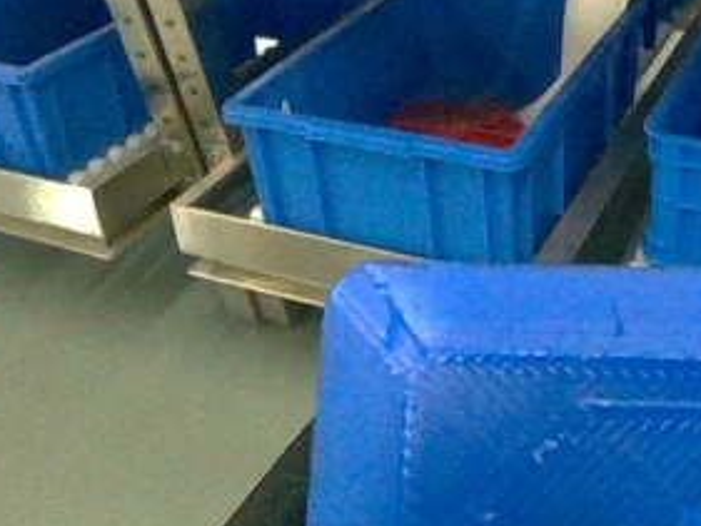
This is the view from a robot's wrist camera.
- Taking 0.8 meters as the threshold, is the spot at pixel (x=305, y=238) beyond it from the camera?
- yes
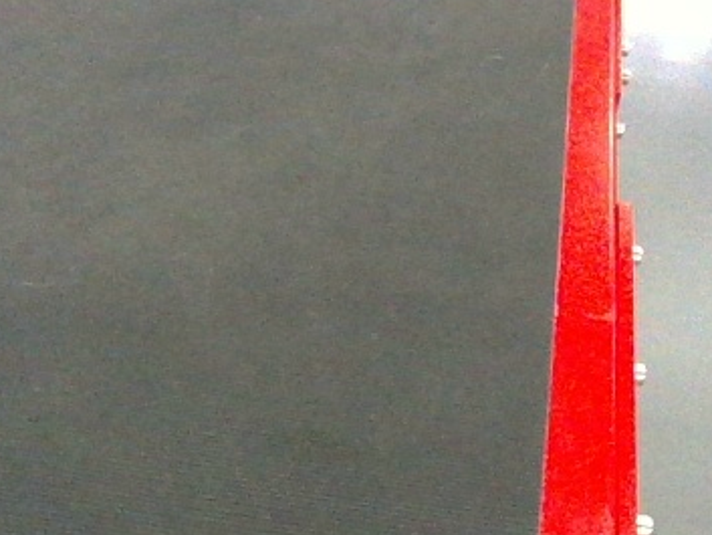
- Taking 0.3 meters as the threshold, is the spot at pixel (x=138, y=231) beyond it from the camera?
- yes
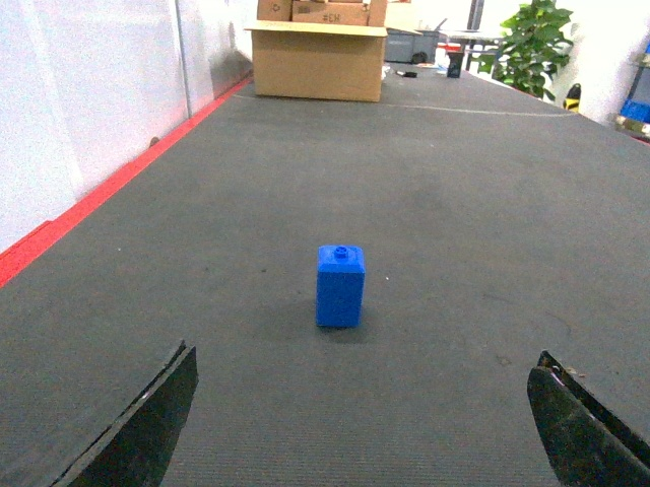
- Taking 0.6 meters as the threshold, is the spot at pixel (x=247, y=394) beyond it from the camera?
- no
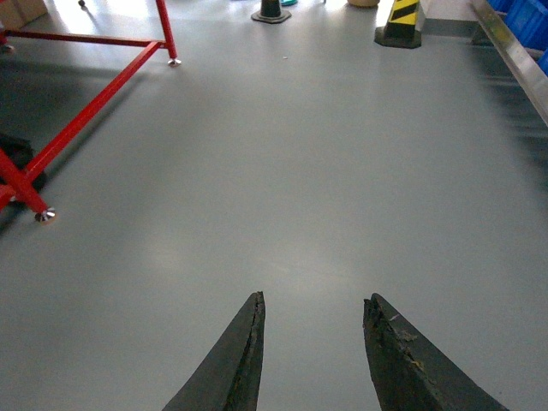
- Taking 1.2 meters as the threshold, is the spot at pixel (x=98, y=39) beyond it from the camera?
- yes
